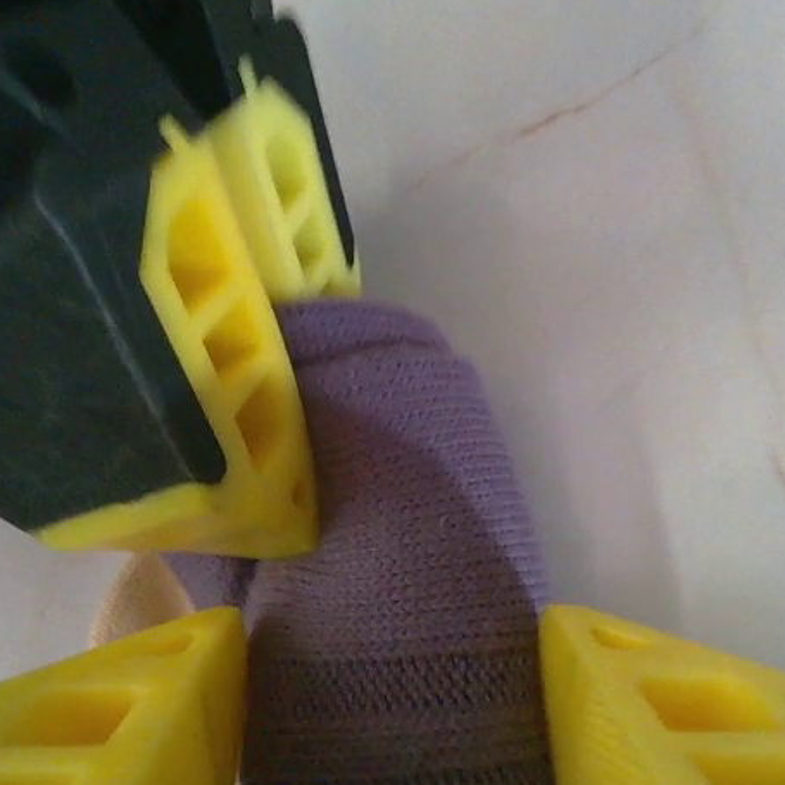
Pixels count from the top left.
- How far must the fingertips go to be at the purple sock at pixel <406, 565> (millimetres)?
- approx. 11mm
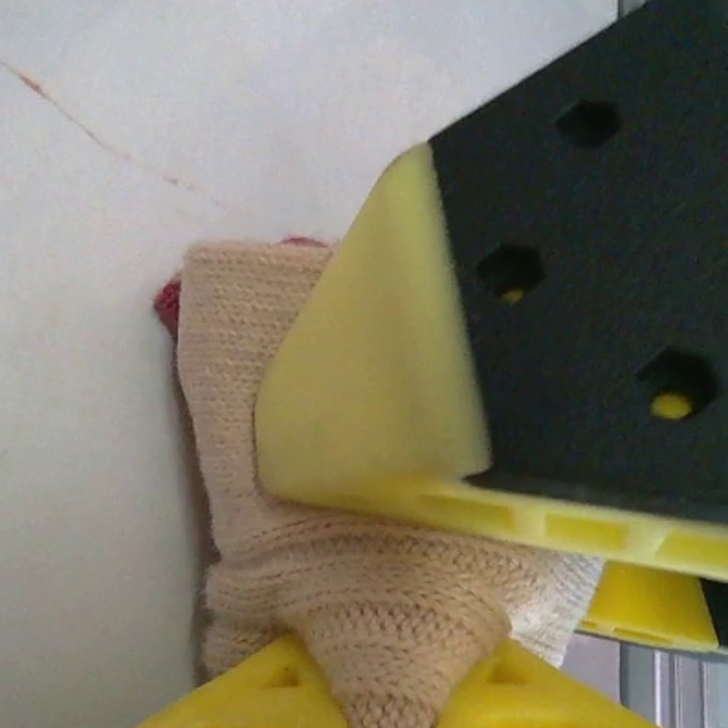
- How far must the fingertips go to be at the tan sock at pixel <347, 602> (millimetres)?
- approx. 22mm
